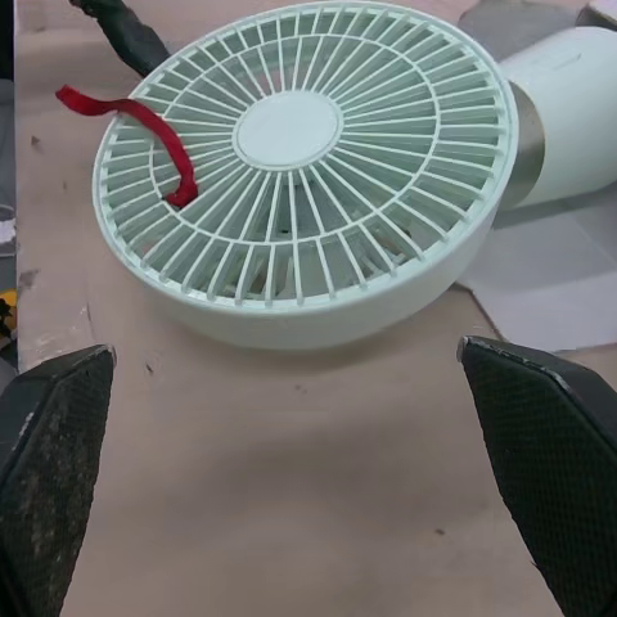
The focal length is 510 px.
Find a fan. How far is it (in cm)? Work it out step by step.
Pixel: (347, 129)
Endpoints: (123, 263), (506, 80)
Apparent span = sqrt((506 - 123)^2 + (263 - 80)^2) = 424 px
Actual span ≈ 13.7 cm
Depth = focal length * actual span / apparent span = 510 * 13.7 / 424 = 16.5 cm
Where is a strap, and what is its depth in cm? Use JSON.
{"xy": [125, 103], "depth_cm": 19.2}
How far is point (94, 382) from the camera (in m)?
0.087
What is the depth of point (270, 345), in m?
0.155
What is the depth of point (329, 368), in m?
0.201
